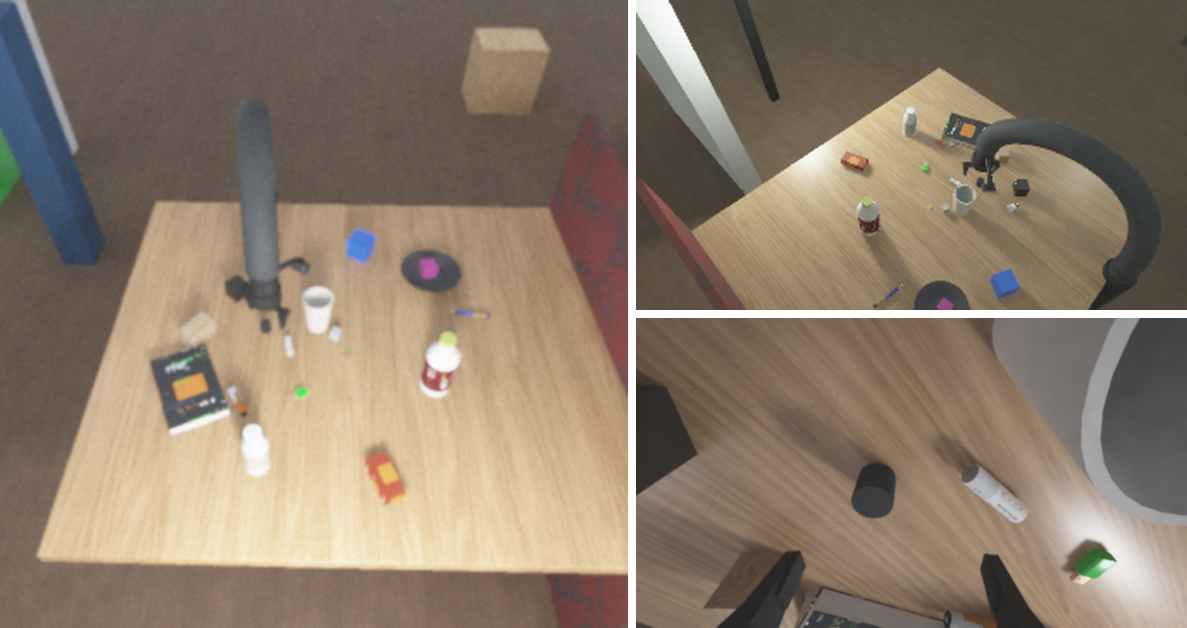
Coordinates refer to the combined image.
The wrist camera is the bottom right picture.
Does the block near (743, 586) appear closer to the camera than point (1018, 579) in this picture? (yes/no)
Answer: yes
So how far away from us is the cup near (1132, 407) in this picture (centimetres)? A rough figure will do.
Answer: I'd say 8 cm.
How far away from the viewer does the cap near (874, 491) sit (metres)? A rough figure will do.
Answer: About 0.13 m.
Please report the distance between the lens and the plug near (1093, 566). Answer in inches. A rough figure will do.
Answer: I'd estimate 8 in.
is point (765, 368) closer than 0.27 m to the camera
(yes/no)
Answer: yes
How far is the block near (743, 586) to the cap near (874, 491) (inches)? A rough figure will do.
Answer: 5 in
